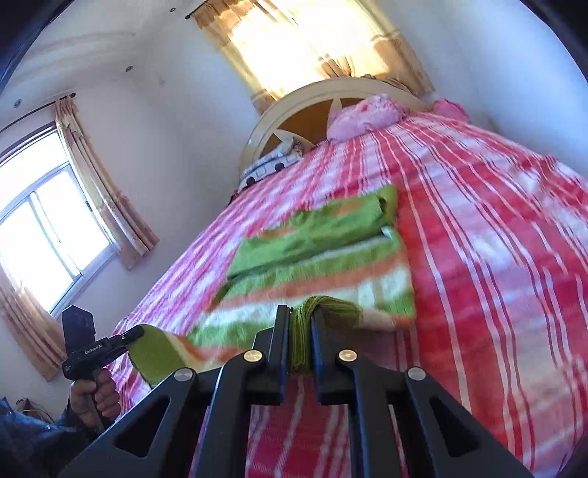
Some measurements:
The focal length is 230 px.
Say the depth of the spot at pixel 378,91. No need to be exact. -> 135cm.
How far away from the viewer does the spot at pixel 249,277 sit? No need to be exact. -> Maybe 46cm.
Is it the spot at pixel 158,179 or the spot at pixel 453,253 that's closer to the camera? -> That's the spot at pixel 453,253.
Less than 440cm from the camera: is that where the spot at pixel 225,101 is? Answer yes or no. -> yes
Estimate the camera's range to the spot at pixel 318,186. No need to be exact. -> 78cm, roughly.
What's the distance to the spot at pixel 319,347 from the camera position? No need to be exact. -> 8cm or so.
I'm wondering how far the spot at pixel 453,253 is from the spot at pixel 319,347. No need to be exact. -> I'd say 23cm.
